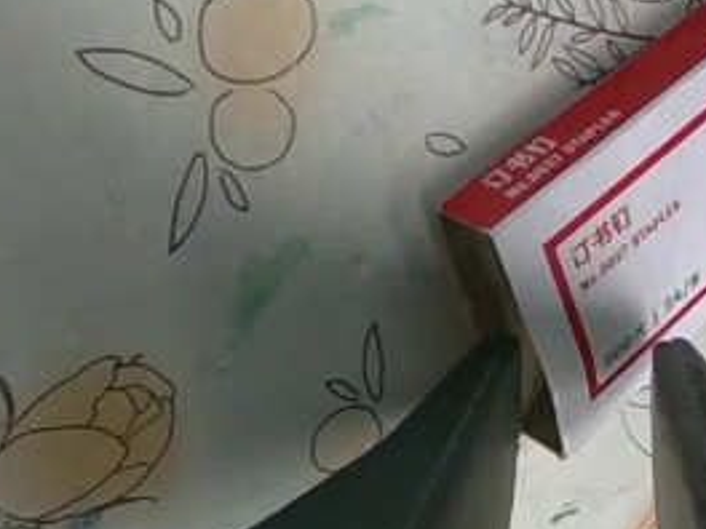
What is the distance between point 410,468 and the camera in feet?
0.325

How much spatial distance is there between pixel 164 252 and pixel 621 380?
6.6 centimetres

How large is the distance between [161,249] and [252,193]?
0.035 feet

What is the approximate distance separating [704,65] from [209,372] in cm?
7.1

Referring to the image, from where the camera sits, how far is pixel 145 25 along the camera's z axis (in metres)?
0.110

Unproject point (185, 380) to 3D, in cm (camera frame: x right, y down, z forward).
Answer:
(-1.6, 1.2, 12.5)

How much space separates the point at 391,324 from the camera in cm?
13.9

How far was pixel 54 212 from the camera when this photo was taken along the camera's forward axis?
0.111m

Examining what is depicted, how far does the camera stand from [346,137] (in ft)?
0.414

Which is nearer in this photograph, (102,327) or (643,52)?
(102,327)

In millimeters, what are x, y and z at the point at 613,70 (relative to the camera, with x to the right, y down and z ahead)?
(34, -25, 146)

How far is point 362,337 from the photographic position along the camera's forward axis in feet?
0.449

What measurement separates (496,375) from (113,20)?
5.4 centimetres

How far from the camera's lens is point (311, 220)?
5.01 inches

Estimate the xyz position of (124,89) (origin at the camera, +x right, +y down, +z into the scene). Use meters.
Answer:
(-0.020, -0.016, 0.111)

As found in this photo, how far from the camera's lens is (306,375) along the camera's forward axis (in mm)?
134

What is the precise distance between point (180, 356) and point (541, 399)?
0.161 feet

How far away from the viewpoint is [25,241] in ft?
0.363
